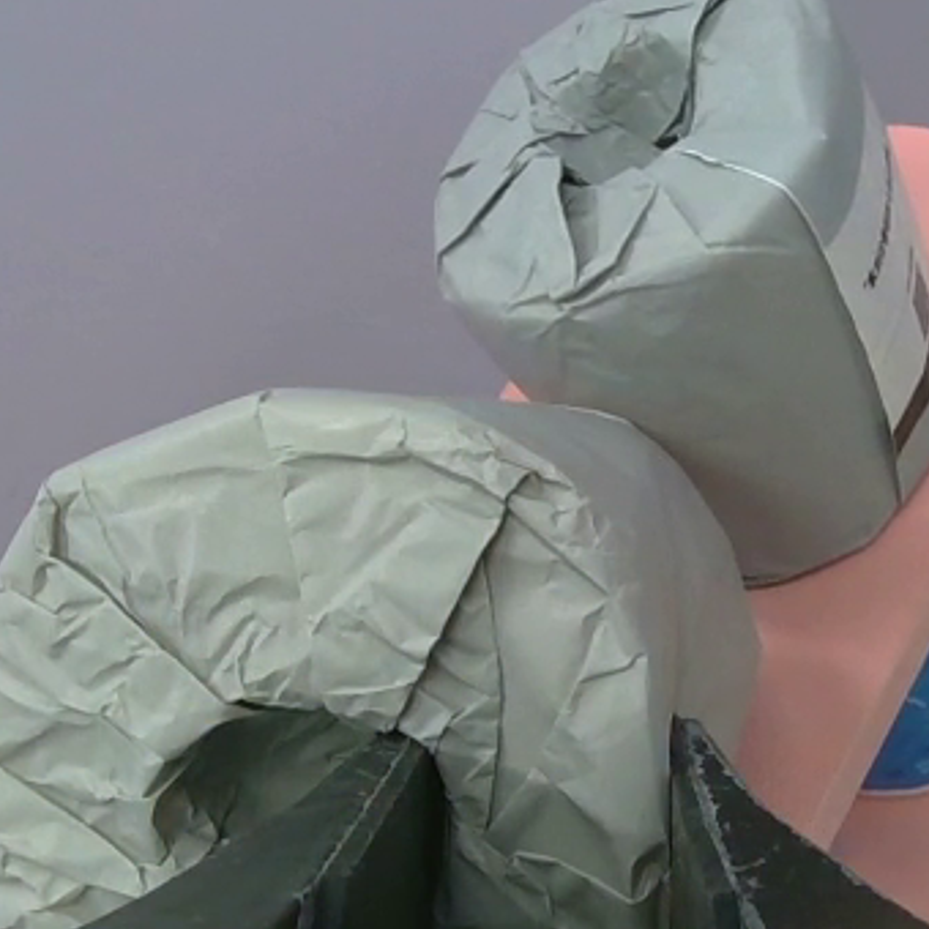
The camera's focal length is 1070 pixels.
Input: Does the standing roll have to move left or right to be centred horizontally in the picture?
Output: Left
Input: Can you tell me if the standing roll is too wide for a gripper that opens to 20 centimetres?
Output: No
